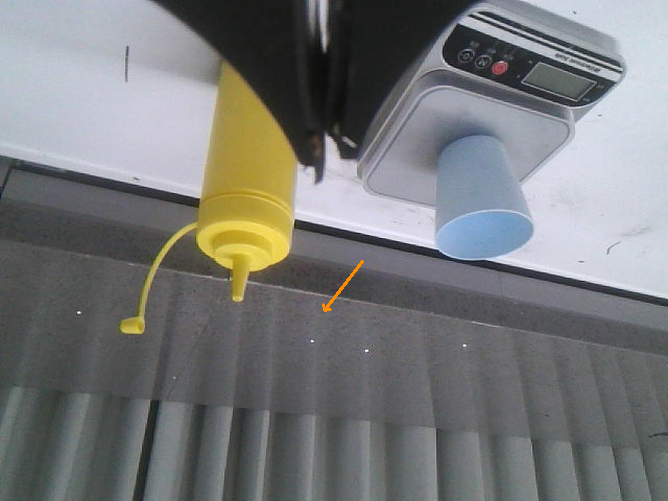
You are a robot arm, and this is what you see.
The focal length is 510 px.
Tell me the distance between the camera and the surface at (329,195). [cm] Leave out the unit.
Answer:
56.6
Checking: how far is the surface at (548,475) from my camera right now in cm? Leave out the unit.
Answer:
135.1
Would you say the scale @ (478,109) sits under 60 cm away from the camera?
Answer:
Yes
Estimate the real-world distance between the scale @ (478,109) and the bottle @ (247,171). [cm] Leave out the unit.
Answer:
19.5
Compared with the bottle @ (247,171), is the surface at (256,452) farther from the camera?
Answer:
Yes
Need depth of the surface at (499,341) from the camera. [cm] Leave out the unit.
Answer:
70.1
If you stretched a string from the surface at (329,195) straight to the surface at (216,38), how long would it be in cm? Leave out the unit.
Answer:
49.9
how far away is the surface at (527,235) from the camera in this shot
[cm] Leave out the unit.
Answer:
40.3
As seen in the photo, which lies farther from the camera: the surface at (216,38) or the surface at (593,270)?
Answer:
surface at (593,270)
